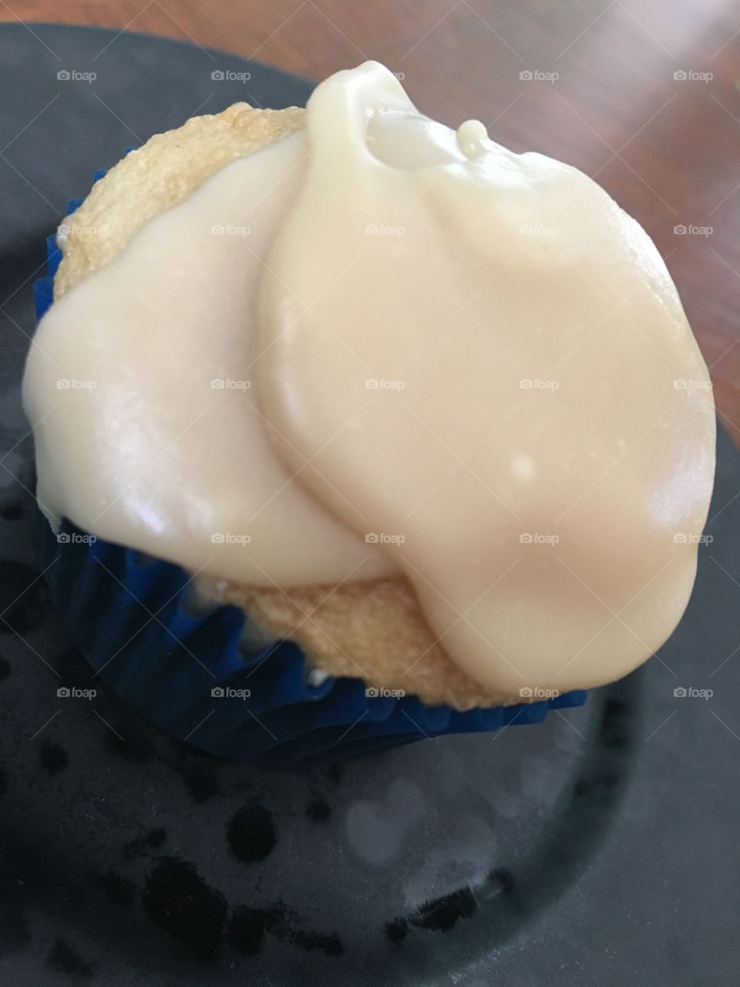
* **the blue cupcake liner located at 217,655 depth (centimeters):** 13.2
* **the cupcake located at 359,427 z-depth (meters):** 0.118
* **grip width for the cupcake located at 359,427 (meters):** 0.070
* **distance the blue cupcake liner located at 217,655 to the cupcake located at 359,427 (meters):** 0.032
